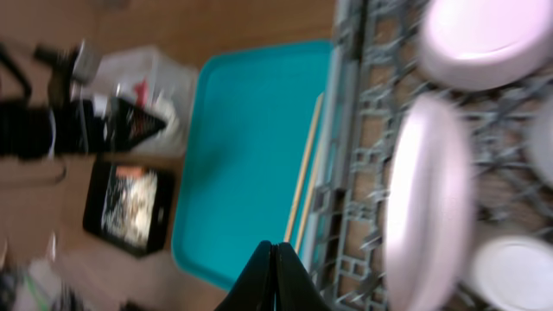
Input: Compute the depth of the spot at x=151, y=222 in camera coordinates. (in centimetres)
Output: 55.9 cm
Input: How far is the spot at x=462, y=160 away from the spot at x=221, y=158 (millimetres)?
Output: 412 mm
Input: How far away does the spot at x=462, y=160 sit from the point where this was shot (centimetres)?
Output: 16.9 cm
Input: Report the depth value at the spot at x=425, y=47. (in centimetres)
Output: 28.6 cm
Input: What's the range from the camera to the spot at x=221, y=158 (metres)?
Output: 0.522 m
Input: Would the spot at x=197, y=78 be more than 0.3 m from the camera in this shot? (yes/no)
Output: yes
